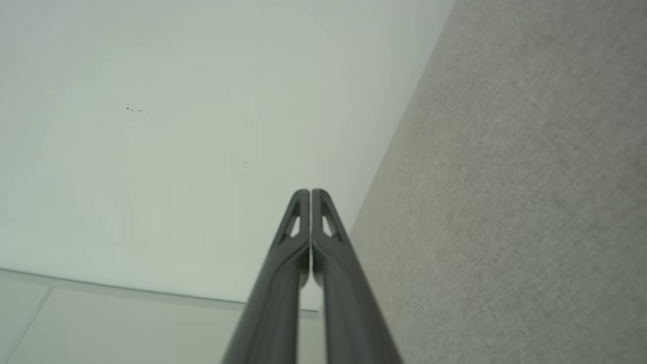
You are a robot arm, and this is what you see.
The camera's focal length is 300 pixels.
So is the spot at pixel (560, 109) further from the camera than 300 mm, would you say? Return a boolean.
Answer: false
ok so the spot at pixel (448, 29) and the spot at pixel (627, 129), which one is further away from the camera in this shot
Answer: the spot at pixel (448, 29)
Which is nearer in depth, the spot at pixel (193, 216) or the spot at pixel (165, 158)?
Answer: the spot at pixel (165, 158)
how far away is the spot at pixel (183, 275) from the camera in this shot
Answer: approximately 1009 mm
